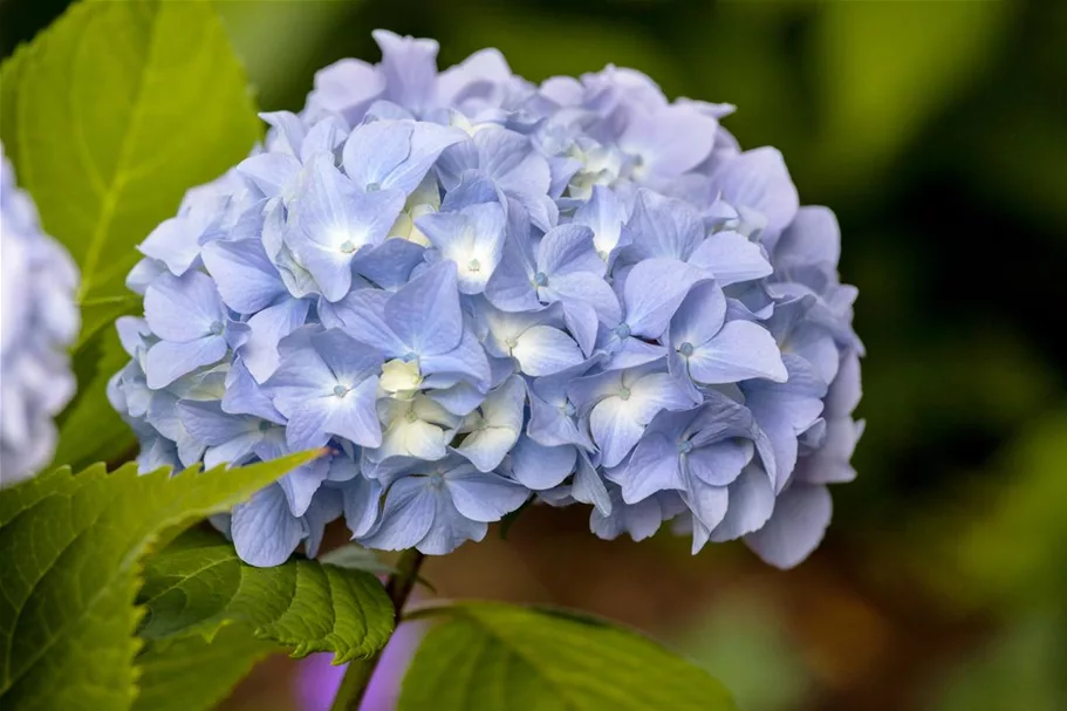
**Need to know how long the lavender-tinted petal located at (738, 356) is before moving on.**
2.1 cm.

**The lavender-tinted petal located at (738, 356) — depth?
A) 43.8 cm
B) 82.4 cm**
A

